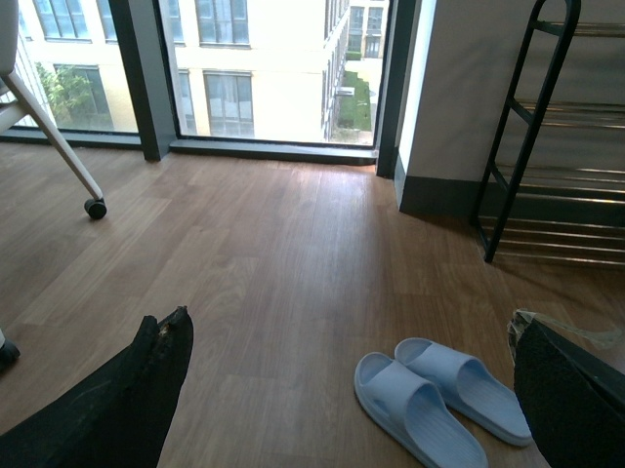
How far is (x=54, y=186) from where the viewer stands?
4.153ft

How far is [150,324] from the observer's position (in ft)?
0.281

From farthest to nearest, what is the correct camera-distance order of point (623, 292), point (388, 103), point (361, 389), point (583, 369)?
1. point (388, 103)
2. point (623, 292)
3. point (361, 389)
4. point (583, 369)

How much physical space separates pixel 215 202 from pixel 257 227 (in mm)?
207

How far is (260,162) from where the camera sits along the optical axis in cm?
141.5

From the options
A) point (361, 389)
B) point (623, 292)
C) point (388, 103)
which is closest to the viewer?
point (361, 389)

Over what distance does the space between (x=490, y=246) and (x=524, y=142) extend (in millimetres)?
253

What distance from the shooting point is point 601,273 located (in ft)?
2.886

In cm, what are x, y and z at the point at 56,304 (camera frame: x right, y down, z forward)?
(-53.3, 13.6, 80.3)

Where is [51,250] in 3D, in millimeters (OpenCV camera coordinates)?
(-653, 26, 967)

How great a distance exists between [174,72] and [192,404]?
1.259 m

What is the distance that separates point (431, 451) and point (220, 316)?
44.3 cm

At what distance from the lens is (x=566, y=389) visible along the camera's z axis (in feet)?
0.257

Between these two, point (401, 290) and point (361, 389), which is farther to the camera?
point (401, 290)

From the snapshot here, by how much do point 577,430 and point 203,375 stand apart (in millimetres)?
660

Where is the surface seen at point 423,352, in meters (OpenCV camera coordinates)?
(0.188, 0.191, 0.657)

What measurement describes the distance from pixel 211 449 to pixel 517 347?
577mm

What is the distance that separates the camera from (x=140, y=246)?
3.209 ft

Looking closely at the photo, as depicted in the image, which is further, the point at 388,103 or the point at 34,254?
the point at 388,103

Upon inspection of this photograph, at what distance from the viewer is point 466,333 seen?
2.413 ft

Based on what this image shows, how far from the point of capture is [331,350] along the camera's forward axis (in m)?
0.704

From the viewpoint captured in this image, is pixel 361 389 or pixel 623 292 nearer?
pixel 361 389

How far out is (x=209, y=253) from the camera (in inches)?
37.26
